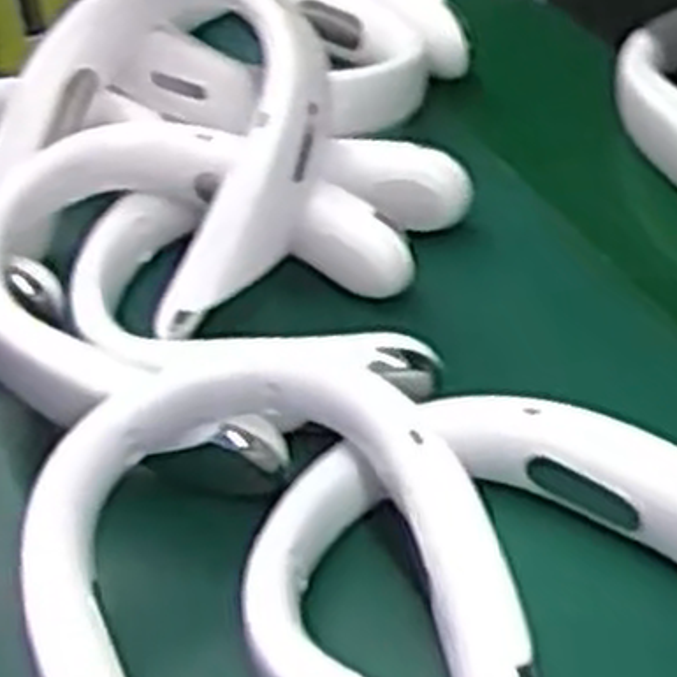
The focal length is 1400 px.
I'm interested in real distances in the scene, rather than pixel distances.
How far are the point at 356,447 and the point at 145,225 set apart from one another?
21.7 centimetres

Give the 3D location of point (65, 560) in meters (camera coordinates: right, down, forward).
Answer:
(-0.109, 0.089, 0.567)

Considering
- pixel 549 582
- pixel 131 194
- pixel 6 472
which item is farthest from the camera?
pixel 131 194

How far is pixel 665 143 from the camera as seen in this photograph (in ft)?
2.798

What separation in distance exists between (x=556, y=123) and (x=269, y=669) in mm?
490

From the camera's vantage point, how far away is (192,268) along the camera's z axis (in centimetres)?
74.6

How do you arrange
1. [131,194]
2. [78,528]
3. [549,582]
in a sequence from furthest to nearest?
1. [131,194]
2. [549,582]
3. [78,528]

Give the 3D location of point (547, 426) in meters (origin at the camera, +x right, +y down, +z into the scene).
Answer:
(0.096, 0.040, 0.643)

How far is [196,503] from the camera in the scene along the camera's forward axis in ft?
2.198

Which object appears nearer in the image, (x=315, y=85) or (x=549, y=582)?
(x=549, y=582)

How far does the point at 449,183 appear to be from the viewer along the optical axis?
2.612 feet

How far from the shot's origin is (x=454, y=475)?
58.0cm

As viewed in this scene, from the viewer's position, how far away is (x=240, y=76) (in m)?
0.794

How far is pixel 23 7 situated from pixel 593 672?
0.522 m

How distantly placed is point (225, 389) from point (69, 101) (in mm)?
255

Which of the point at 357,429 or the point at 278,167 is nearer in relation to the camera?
the point at 357,429

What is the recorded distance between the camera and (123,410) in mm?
604

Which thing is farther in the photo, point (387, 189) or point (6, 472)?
point (387, 189)

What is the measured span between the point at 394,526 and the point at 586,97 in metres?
0.395

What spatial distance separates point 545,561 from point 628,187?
334 millimetres

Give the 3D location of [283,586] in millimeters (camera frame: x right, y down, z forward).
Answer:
(-23, 103, 589)

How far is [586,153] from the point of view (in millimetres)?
909

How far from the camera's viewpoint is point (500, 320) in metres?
0.782
